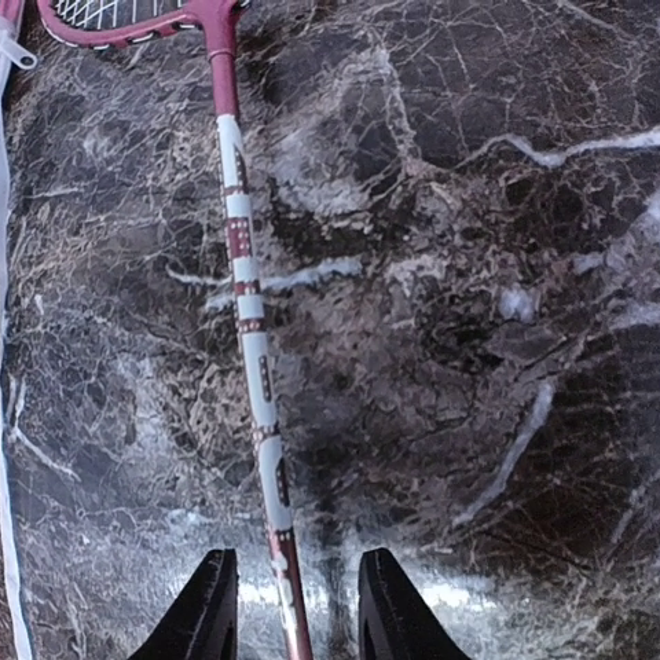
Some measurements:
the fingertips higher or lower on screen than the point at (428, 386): lower
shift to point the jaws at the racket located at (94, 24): left 8.2 centimetres, up 13.3 centimetres
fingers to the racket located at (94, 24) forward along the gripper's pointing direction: 12.4 centimetres
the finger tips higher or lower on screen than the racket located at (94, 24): lower
